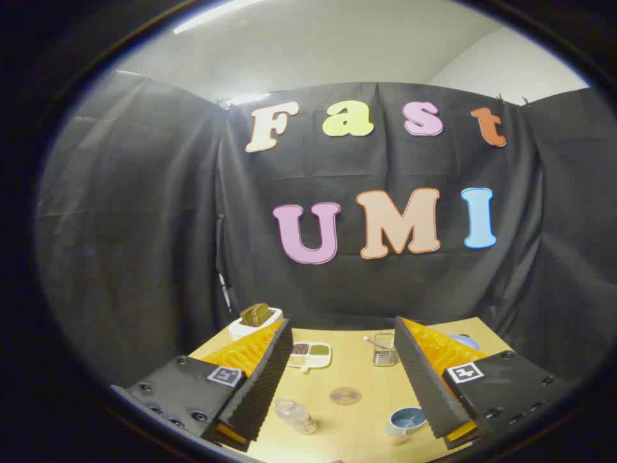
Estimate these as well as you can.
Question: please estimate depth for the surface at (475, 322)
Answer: Close to 58.1 cm.

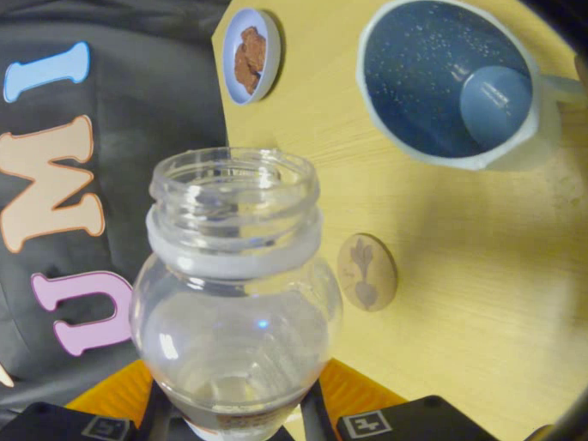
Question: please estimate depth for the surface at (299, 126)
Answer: Close to 35.0 cm.

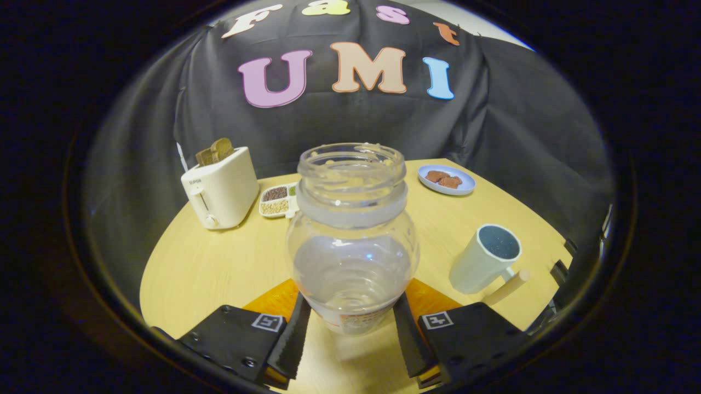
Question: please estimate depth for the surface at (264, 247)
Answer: Close to 30.0 cm.

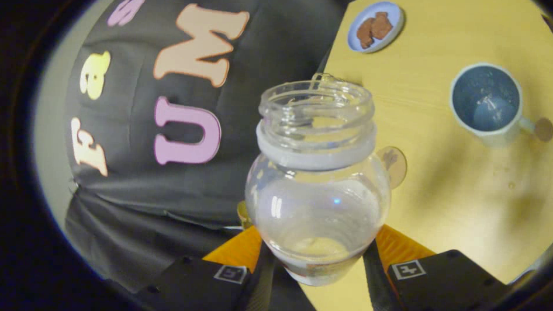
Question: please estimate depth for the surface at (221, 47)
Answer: Close to 57.4 cm.

